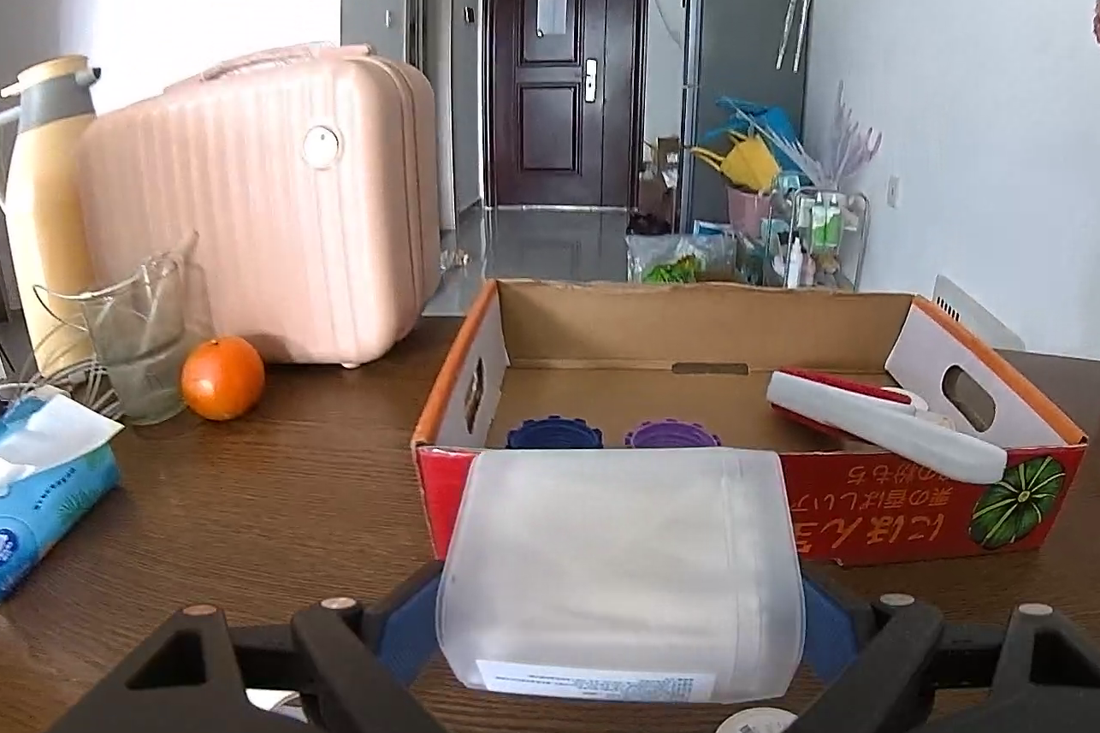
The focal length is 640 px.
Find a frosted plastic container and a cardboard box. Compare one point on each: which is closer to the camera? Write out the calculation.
Frosted plastic container: at (602, 574), depth ≈ 13.2 cm
Cardboard box: at (616, 357), depth ≈ 47.1 cm
Comparison: 13.2 < 47.1
Closer: frosted plastic container
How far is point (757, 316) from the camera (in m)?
0.46
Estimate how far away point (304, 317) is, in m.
0.43
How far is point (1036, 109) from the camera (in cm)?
91.0
